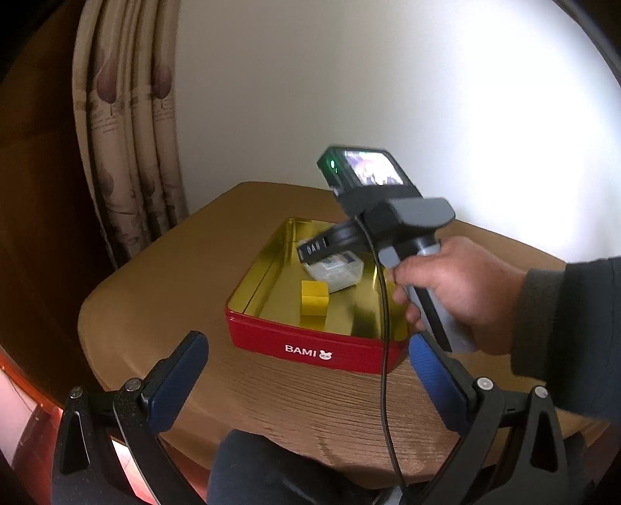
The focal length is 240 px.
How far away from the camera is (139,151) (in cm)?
61.9

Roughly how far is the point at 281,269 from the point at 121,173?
579 mm

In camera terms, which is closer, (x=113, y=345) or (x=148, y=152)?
(x=113, y=345)

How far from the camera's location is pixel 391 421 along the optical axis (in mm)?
212

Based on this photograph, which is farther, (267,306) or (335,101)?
(335,101)

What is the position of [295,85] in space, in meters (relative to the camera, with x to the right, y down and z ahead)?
(-0.039, -0.511, 0.556)

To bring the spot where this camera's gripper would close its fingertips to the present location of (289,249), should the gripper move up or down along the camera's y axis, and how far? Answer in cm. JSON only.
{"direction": "up", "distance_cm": 5.8}

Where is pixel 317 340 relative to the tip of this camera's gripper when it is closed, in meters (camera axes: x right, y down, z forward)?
(0.009, 0.045, 0.107)

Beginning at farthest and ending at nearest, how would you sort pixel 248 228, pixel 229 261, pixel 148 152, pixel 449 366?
1. pixel 148 152
2. pixel 248 228
3. pixel 229 261
4. pixel 449 366

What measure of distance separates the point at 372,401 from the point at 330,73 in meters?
0.738

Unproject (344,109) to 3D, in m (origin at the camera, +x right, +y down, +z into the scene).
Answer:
(0.097, -0.428, 0.572)

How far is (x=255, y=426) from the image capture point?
20.3 cm

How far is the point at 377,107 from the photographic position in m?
0.543

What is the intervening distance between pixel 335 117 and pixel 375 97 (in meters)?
0.132

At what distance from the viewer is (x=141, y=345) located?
0.837 feet

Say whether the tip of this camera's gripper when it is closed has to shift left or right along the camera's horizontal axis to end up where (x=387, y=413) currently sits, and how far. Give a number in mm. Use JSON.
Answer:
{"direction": "right", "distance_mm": 87}

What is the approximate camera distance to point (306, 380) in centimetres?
25.1

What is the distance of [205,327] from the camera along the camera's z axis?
295 millimetres

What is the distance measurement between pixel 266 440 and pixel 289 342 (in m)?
0.112

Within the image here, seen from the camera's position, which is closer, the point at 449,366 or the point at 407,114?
the point at 449,366

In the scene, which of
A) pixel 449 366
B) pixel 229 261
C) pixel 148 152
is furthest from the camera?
pixel 148 152

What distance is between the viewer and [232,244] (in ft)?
1.521

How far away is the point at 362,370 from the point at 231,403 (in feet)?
0.505

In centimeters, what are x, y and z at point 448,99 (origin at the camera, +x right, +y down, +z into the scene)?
(37.6, -44.3, 45.8)

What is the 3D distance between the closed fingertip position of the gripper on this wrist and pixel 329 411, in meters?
0.157

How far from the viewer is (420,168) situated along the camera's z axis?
60.7 cm

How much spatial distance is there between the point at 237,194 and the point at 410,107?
56.2 centimetres
